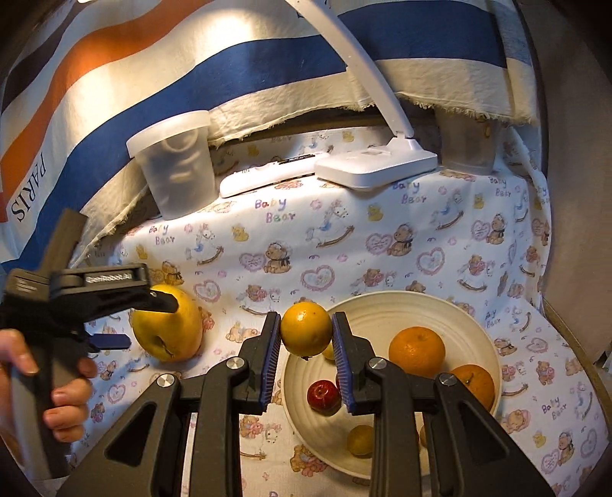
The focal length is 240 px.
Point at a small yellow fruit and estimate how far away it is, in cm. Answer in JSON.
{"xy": [305, 323], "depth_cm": 10.8}
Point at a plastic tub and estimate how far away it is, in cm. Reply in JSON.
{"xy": [171, 152], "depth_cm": 19.2}
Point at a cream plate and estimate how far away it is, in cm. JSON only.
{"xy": [377, 316], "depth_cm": 24.1}
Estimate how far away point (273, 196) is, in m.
0.218
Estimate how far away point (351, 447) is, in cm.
12.3
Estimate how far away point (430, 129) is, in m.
0.242
